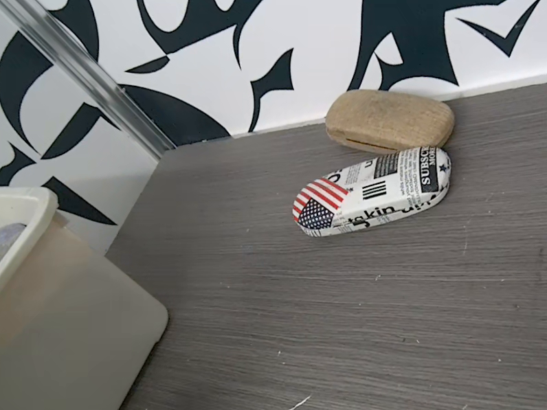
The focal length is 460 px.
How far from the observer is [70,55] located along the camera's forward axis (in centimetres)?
78.9

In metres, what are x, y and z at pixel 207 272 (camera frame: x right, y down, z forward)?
(-0.074, 0.078, 0.574)

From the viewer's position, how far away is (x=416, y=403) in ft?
1.033

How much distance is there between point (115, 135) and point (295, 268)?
1.518ft

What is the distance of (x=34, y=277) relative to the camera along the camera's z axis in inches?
17.29

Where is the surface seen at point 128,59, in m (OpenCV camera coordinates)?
(-0.199, -0.192, 0.766)

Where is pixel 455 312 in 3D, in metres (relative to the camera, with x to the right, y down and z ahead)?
(0.144, 0.079, 0.339)

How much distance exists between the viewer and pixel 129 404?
511mm

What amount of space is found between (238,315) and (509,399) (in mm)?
291

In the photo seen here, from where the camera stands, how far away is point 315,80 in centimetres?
62.1

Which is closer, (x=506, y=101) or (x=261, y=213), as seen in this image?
(x=506, y=101)

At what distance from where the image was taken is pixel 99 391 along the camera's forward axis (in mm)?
483

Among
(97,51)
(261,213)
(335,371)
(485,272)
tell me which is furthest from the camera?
(97,51)

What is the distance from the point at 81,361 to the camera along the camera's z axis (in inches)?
18.52

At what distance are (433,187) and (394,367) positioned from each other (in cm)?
15.2

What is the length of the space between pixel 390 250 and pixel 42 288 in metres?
0.305

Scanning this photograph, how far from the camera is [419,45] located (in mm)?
510

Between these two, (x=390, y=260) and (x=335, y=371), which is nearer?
(x=335, y=371)

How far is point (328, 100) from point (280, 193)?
145 millimetres

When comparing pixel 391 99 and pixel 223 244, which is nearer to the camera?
pixel 391 99

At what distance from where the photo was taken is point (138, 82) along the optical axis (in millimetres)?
795

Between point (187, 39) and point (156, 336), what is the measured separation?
0.367 metres

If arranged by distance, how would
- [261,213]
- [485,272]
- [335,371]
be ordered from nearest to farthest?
1. [485,272]
2. [335,371]
3. [261,213]
